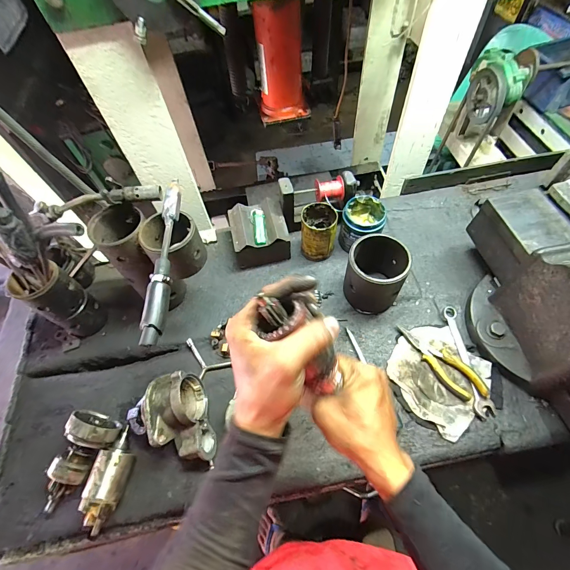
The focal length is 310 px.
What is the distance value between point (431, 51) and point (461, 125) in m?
0.436

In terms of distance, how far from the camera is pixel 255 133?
2.565 m

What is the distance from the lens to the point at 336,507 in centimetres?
122.3

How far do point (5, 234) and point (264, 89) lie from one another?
622mm

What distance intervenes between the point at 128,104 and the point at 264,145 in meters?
2.143

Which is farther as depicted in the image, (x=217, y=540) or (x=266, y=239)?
(x=266, y=239)

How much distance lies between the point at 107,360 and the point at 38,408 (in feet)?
0.441

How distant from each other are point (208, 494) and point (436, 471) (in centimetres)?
127.9

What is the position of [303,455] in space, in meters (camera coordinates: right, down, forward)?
(0.032, 0.290, 0.530)

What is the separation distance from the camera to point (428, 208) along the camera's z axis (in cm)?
79.4

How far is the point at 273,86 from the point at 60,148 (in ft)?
5.571

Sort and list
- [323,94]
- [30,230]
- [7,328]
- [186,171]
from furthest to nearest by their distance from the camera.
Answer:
[323,94] → [7,328] → [186,171] → [30,230]

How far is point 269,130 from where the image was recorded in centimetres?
253.4

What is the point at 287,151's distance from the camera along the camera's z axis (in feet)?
5.380

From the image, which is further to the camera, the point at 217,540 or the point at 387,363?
the point at 387,363

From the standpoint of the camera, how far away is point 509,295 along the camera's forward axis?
1.825ft

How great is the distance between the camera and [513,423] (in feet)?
1.723

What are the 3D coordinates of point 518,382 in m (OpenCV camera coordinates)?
(0.412, 0.172, 0.551)

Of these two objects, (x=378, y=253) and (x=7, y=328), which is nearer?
(x=378, y=253)

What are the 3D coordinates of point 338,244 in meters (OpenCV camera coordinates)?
(0.128, -0.097, 0.746)

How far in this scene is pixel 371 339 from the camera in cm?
62.5

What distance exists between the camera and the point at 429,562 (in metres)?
0.249

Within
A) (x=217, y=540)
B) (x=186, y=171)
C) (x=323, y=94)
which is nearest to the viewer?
(x=217, y=540)
